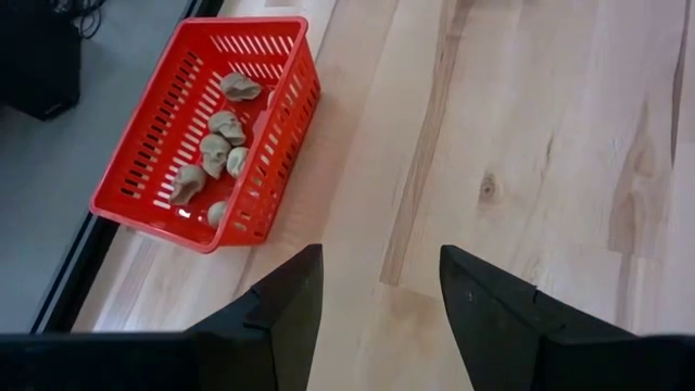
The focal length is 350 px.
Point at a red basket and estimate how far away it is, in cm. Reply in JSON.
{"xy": [206, 129], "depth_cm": 28.0}
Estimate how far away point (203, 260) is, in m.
0.25
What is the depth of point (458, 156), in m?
0.21
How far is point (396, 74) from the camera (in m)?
0.25
